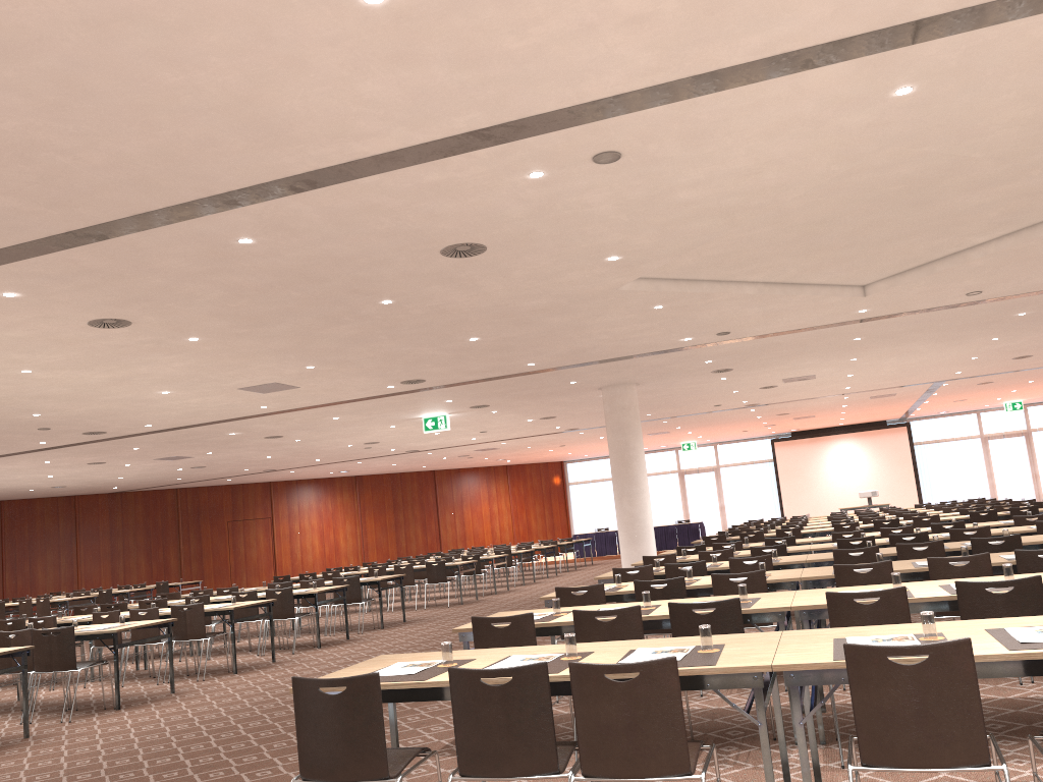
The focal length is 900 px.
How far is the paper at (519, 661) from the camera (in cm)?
441.1
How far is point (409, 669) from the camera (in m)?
4.606
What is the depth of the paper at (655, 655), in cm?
421.2
